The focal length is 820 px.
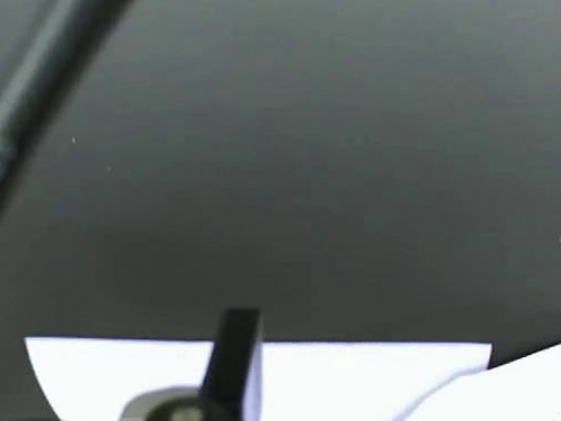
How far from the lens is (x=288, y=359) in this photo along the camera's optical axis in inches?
17.87

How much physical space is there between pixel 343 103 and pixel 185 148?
0.084m

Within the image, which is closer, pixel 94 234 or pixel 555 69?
pixel 555 69

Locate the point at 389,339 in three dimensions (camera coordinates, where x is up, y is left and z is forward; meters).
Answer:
(-0.071, -0.060, 0.445)

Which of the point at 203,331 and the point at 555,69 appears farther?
the point at 203,331

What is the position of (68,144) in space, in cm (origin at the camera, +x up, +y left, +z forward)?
(3.3, 10.8, 43.1)

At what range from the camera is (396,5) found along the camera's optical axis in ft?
1.286

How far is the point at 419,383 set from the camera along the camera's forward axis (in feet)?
1.479

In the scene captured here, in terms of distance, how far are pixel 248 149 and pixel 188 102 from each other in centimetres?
3.7

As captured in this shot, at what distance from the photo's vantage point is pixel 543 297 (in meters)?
0.429

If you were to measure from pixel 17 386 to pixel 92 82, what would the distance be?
183mm

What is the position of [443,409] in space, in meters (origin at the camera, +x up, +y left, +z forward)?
(-0.112, -0.092, 0.451)

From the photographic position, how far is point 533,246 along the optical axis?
0.421 m

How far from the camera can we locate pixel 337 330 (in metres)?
0.446

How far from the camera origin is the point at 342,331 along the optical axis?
446 mm

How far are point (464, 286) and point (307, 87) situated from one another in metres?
0.133

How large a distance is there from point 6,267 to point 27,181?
0.051m

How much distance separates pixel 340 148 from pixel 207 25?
8.8 centimetres

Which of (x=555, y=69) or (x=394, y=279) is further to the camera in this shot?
(x=394, y=279)

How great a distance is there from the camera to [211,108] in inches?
16.40

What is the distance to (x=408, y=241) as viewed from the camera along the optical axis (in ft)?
1.400
